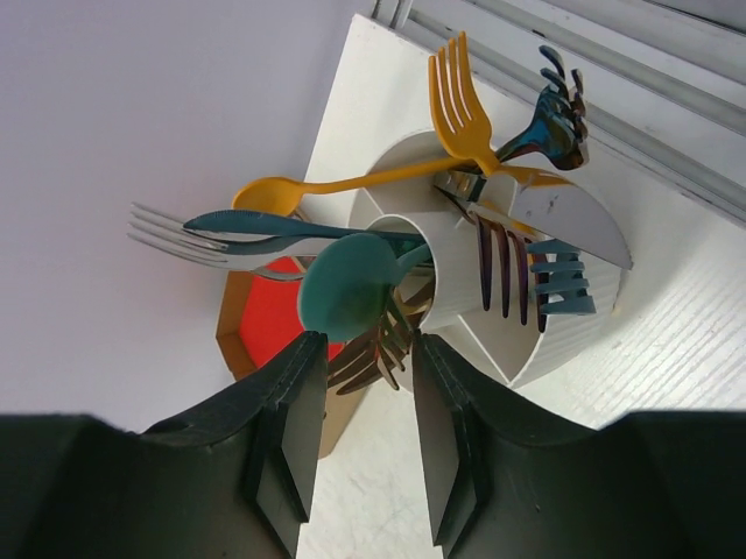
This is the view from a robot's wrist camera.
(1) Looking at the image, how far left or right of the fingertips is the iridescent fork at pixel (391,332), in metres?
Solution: right 0.011 metres
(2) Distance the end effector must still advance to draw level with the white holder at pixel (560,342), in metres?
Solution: 0.033 metres
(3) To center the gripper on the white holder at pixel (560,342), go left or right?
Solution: right
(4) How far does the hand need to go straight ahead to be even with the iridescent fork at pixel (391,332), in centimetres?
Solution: 1.9 centimetres
